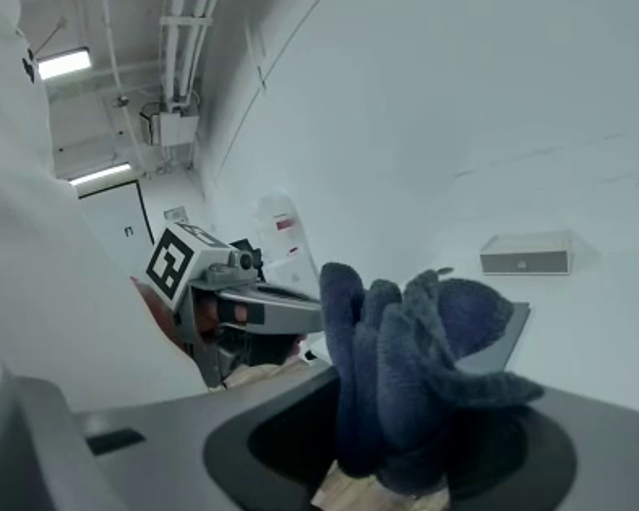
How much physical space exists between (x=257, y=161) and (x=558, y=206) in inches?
80.70

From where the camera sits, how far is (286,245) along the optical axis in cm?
169.3

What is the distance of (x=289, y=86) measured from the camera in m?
1.26

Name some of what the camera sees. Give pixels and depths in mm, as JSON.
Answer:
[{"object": "bunched cloth", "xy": [414, 339], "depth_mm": 82}]

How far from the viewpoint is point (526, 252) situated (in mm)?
451

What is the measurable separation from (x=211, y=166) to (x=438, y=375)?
3.81 m

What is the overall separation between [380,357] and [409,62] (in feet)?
3.02

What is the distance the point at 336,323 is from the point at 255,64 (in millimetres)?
1995

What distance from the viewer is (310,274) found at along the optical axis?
5.704 feet

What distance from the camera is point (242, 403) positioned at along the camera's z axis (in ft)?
0.25

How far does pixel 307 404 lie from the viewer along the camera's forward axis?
8.3 centimetres

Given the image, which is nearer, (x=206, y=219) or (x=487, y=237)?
(x=487, y=237)

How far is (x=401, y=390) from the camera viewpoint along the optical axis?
0.08 metres

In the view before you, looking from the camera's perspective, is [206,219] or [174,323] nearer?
[174,323]

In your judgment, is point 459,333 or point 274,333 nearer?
point 459,333

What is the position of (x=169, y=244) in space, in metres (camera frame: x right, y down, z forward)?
(-0.152, -0.010, 0.242)

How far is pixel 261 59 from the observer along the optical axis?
4.594ft

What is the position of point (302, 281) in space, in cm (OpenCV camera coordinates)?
(-11.9, 17.8, 171.7)
